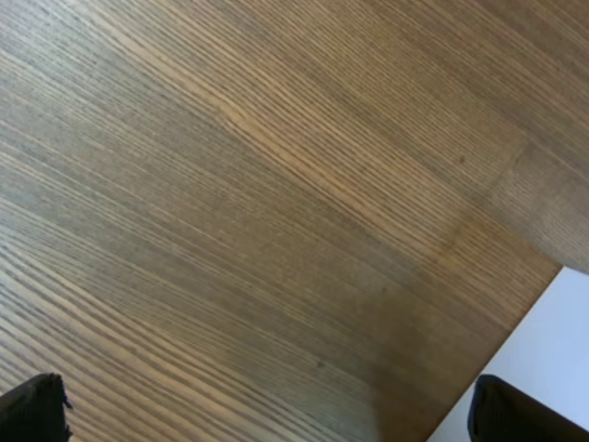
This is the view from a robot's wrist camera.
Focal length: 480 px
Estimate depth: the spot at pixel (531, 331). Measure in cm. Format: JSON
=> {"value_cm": 31.0}
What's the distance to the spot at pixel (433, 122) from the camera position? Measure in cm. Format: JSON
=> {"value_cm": 28.7}
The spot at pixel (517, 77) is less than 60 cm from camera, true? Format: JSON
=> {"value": true}
